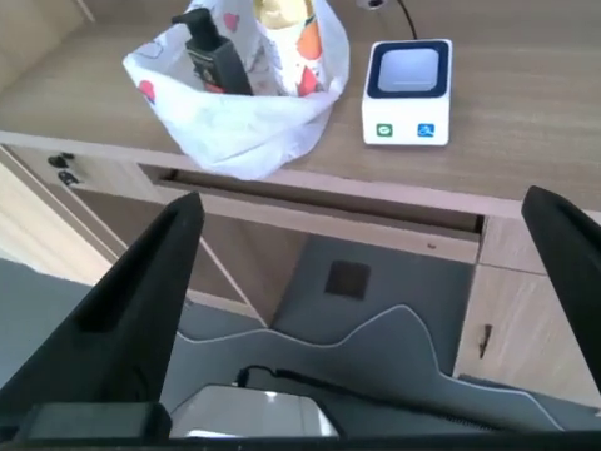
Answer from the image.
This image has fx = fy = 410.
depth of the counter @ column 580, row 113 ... 44 centimetres
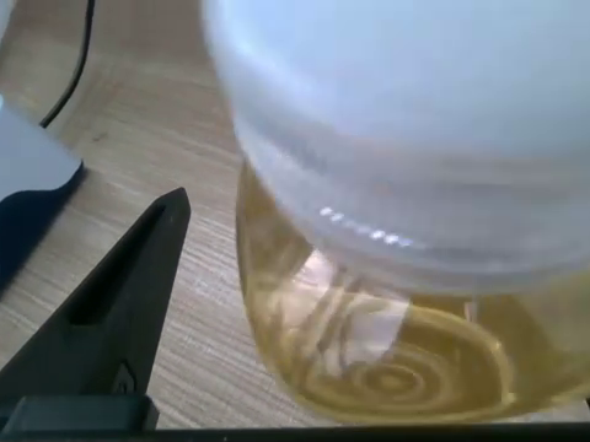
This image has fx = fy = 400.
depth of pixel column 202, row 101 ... 30 centimetres
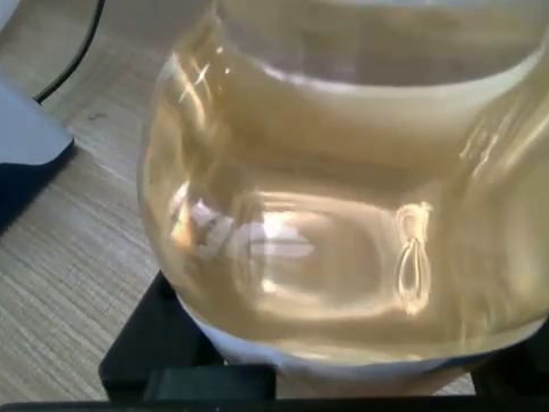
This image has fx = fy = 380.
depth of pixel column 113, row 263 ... 21 centimetres
